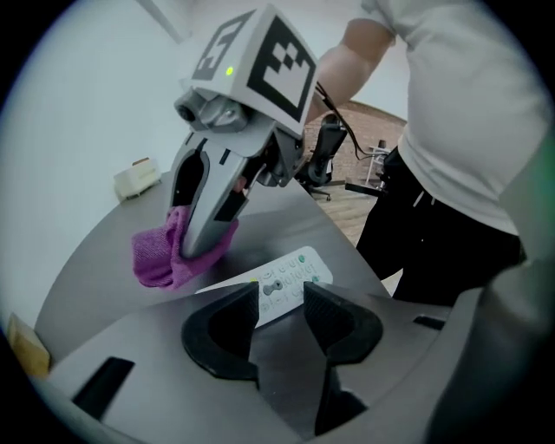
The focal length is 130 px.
Is distance camera to point (257, 240) smaller than 8.8 centimeters? Yes or no?
no

How far are point (214, 217) and point (226, 159) from each other?
roughly 5 centimeters

From the camera, how far is point (352, 157)?
roughly 192 centimeters

quick q: point (214, 217) farther from cam than point (381, 148)? Yes or no?
no

